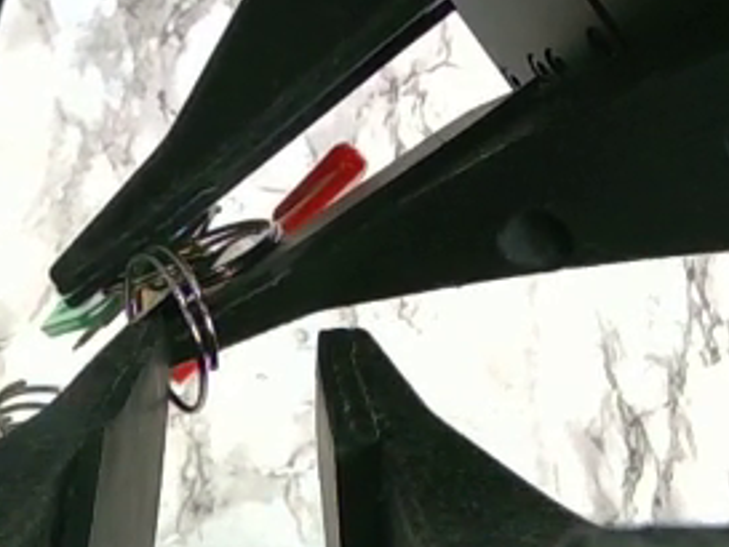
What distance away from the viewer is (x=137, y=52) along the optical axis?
44.9 centimetres

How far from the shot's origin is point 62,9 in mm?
442

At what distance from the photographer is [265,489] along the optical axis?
0.399 meters

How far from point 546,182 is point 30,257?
12.57 inches

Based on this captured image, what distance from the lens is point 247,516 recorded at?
0.392m

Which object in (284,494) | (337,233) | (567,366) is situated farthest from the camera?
(567,366)

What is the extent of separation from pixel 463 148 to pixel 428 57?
1.318ft

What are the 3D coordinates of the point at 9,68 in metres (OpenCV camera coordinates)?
(-0.147, -0.085, 0.421)

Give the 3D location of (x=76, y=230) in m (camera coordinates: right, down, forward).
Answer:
(-0.114, -0.017, 0.407)

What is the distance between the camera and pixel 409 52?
1.676 feet

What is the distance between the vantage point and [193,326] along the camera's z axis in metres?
0.151

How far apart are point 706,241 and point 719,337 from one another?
44.1 centimetres

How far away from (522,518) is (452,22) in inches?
18.58

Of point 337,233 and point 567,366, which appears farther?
point 567,366

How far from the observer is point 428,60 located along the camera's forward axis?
513 mm

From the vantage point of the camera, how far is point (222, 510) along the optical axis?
15.34 inches

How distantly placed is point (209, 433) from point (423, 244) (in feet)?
0.939

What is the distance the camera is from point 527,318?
18.84 inches

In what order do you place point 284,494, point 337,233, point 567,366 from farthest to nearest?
1. point 567,366
2. point 284,494
3. point 337,233

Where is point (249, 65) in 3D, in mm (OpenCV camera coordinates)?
(-14, -25, 126)

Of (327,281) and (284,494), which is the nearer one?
(327,281)

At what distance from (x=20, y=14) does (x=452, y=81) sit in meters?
0.207

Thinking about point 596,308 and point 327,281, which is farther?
point 596,308
